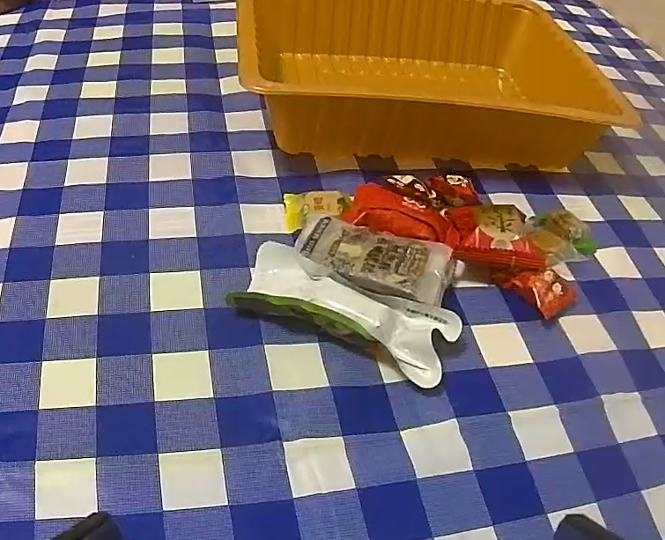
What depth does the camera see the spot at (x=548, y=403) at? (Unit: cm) 31.0 centimeters, roughly.
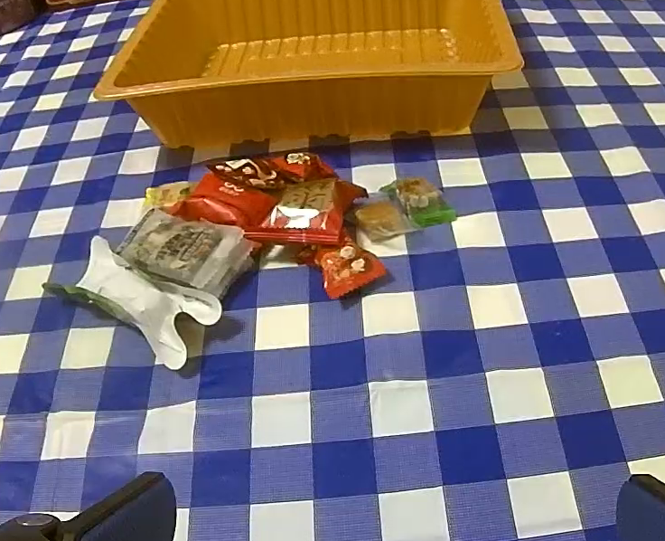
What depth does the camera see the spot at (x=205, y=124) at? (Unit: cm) 44.3 centimeters, roughly.
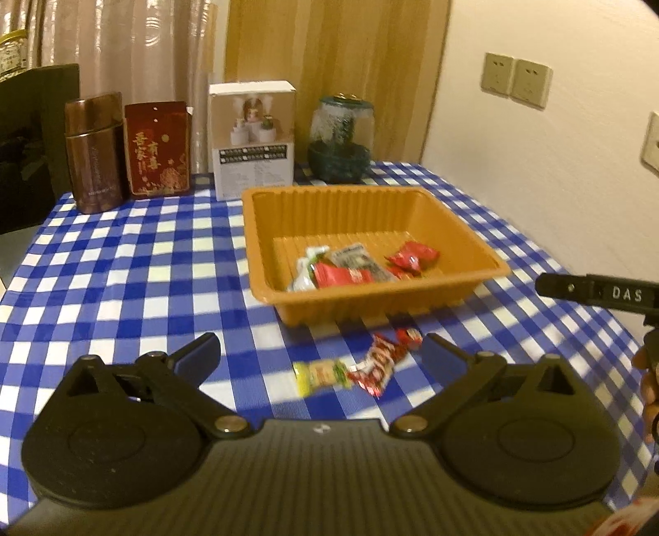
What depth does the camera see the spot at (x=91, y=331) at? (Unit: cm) 23.7 centimeters, roughly.
